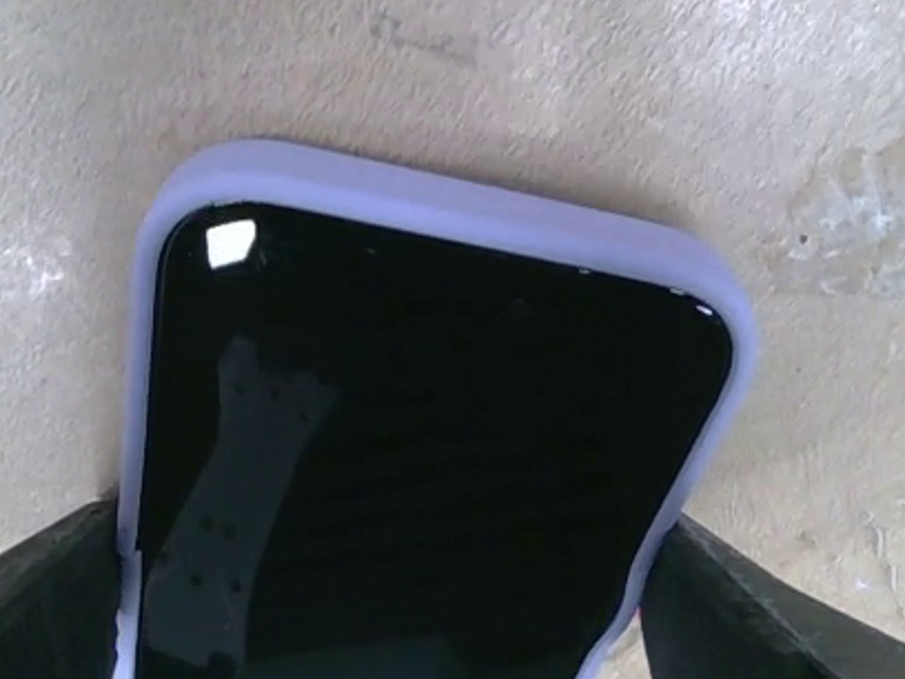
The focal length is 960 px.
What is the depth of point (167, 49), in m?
0.106
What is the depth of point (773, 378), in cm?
13.8
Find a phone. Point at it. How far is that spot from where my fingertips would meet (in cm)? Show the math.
Where the fingertips would meet: at (382, 525), depth ≈ 14.8 cm
Phone: at (442, 358), depth ≈ 11.7 cm
Forward = object depth - fingertip depth = 11.7 - 14.8 = -3.1 cm
Right of the fingertips ≈ 0.9 cm
Down from the fingertips ≈ -2.5 cm
Straight-line distance = √(forward² + right² + down²) = √((-3.1)² + 0.9² + (-2.5)²) = 4.1 cm
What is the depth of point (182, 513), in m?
0.132
